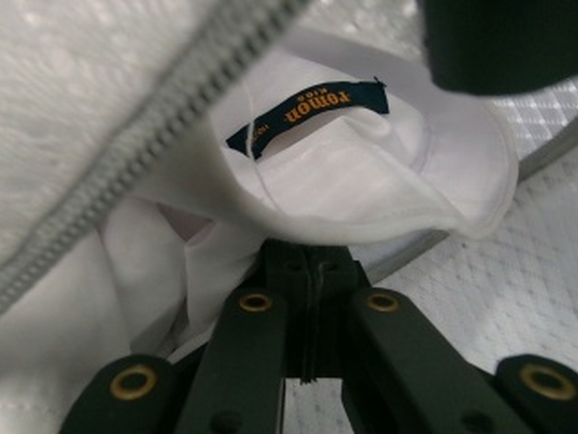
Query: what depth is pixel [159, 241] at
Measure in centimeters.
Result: 9.7 cm
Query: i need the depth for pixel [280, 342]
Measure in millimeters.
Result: 61 mm
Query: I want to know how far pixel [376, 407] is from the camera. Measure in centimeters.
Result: 6.6 cm
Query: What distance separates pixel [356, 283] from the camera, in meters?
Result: 0.080 m
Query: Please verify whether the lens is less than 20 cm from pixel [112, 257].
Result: yep
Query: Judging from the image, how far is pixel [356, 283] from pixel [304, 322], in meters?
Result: 0.013 m
